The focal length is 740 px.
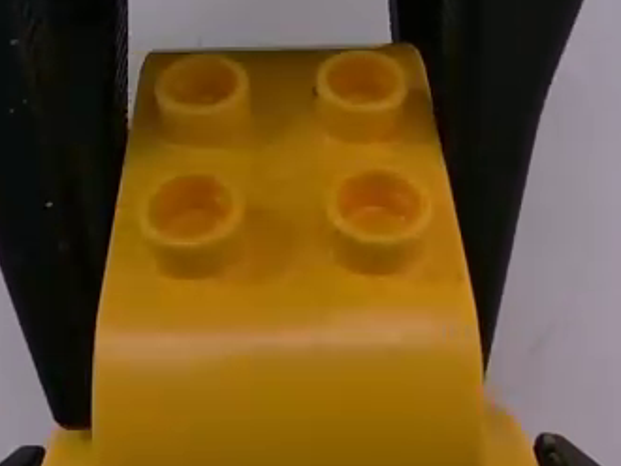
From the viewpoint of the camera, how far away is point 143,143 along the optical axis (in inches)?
2.98

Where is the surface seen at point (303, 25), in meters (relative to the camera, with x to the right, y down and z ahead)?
(-0.002, -0.051, 0.180)

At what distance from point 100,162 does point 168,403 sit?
32mm

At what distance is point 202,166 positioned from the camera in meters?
0.074

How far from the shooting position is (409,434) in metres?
0.064

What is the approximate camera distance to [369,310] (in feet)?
0.208

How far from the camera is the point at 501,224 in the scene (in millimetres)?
77

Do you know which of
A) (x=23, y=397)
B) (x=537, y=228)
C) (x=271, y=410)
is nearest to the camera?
(x=271, y=410)

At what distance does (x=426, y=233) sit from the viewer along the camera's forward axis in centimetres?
6.7

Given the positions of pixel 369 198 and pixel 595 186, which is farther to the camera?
pixel 595 186

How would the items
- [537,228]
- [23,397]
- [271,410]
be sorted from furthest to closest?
[537,228] > [23,397] > [271,410]

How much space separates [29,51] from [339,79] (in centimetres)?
3.1

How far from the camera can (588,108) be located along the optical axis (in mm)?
163

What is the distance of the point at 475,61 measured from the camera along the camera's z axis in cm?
6.9

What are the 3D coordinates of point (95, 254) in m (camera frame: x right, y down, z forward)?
(-0.023, 0.002, 0.078)

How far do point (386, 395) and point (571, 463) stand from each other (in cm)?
3.4

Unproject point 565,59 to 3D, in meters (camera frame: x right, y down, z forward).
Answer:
(0.060, -0.041, 0.174)

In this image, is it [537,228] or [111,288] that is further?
[537,228]

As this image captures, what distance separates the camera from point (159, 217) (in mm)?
68

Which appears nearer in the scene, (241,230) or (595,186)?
(241,230)

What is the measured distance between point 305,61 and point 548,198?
80 millimetres

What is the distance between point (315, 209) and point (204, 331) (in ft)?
0.051

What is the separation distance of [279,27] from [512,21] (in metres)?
0.119
